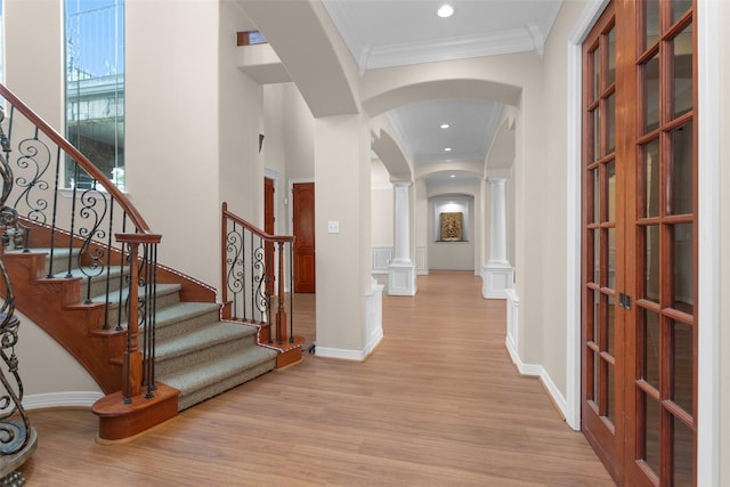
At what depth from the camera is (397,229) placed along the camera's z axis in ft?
24.3

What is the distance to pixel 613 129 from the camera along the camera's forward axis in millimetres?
1790

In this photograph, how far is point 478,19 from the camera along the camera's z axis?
9.11 ft

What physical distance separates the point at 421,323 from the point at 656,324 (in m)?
3.52

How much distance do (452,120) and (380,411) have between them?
14.6ft

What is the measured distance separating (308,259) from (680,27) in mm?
6654

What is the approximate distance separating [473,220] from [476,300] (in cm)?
616

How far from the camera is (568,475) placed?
170 centimetres

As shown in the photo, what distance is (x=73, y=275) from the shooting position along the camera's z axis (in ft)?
8.89

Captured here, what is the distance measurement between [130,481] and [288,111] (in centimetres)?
674

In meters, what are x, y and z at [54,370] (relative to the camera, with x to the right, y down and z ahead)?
(-2.19, 0.89, 2.40)

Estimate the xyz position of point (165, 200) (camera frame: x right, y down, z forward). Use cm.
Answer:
(-214, -47, 366)

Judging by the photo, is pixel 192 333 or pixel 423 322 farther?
pixel 423 322

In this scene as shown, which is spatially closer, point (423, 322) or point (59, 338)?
point (59, 338)

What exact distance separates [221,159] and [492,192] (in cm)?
547

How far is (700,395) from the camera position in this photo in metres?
1.05

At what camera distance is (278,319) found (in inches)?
133

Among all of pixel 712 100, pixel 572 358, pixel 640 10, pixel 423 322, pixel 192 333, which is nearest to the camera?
pixel 712 100

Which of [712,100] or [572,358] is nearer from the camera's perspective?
[712,100]

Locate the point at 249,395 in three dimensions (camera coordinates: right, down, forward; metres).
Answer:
(-0.88, 1.16, 2.60)

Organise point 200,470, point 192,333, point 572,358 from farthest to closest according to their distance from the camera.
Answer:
point 192,333
point 572,358
point 200,470

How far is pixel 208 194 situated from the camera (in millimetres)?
3588

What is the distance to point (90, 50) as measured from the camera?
12.3 feet
